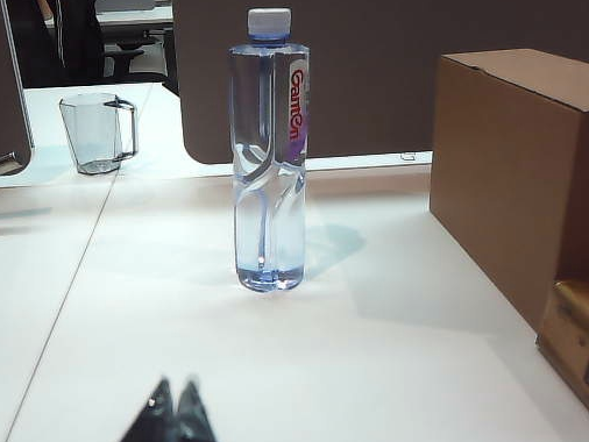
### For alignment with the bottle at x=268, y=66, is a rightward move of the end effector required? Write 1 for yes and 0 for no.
1

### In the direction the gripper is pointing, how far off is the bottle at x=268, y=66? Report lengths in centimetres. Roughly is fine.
32 centimetres.

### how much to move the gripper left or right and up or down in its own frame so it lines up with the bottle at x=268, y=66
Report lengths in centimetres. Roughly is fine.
Right 4 centimetres, down 3 centimetres.

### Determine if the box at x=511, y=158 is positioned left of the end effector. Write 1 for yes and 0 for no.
0

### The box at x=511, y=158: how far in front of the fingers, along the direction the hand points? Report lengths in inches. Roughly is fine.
12 inches.

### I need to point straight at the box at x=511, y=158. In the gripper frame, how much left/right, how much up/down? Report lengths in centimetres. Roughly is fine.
Right 23 centimetres, down 10 centimetres.

